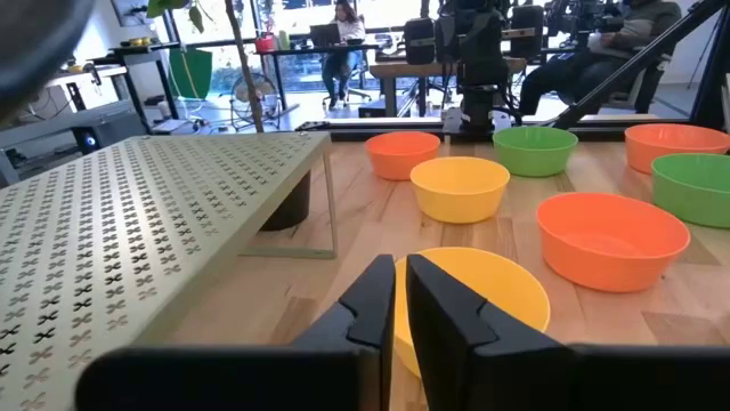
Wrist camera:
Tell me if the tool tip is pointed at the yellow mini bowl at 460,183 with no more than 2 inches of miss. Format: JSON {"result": false}
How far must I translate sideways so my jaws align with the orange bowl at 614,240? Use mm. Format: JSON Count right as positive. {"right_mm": 245}
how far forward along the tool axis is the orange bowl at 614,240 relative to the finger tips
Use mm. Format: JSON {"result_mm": 251}
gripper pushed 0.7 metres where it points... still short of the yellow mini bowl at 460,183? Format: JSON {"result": false}
